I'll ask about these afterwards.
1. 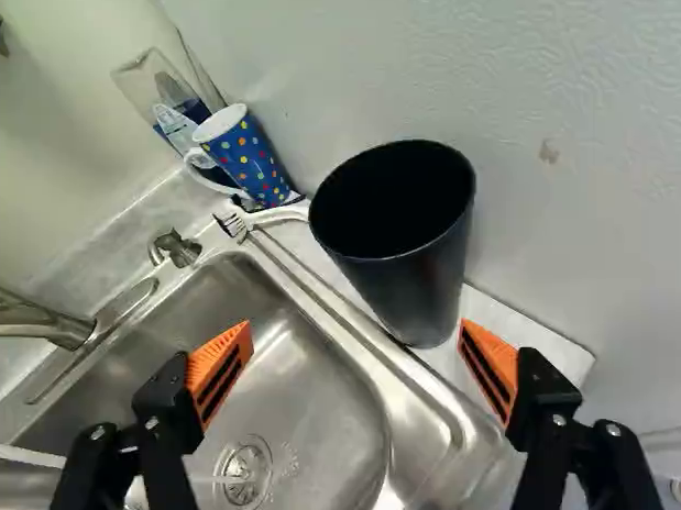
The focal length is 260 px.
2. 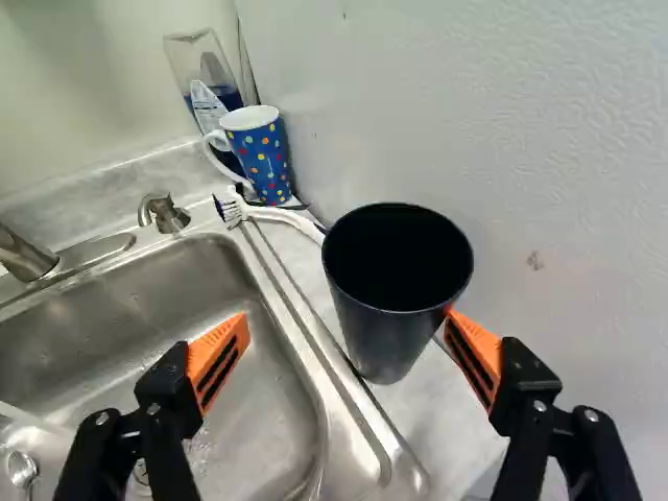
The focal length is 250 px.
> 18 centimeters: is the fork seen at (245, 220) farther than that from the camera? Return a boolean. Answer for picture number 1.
true
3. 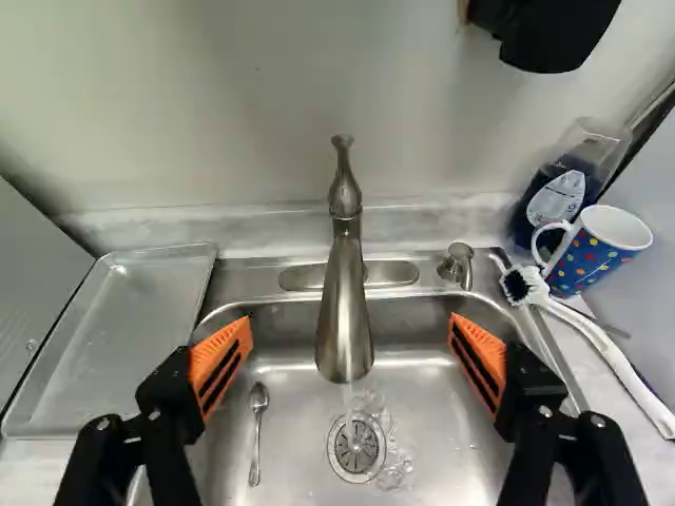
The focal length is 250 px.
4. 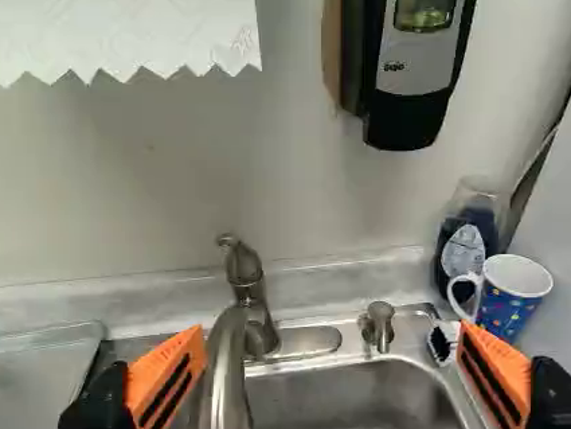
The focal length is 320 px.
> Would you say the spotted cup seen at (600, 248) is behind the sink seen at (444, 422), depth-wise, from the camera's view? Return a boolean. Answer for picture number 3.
false
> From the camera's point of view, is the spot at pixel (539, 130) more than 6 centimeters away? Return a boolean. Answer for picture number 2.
true
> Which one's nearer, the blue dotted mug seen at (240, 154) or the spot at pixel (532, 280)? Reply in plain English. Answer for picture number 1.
The spot at pixel (532, 280), I think.
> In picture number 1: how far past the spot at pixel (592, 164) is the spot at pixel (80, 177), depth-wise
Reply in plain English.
31.6 centimeters behind.
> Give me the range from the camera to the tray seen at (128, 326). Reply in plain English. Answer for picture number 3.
About 42.2 centimeters.
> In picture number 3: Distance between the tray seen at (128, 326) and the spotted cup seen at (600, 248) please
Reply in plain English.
Best guess: 73.2 centimeters.
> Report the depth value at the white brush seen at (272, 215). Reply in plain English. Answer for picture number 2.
Maybe 41.8 centimeters.
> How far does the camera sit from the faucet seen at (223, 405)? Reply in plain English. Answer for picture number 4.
Looks like 25.0 centimeters.
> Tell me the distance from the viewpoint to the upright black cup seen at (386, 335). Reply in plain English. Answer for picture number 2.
It's about 14.5 centimeters away.
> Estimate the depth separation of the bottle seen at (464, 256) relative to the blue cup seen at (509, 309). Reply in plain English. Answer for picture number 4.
By about 7.5 centimeters.
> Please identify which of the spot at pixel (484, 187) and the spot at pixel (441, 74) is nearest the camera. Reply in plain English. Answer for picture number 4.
The spot at pixel (441, 74), it seems.
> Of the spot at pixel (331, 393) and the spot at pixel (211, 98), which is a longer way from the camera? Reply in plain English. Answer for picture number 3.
It's the spot at pixel (331, 393).
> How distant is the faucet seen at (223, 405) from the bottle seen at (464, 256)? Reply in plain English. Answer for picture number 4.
40.3 centimeters or so.
